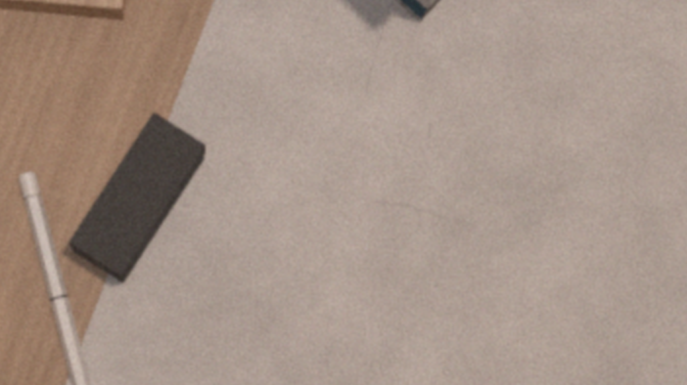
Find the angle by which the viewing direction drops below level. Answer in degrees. 79
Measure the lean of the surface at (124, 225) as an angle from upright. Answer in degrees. 90
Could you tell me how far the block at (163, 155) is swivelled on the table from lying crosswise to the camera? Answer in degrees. 58
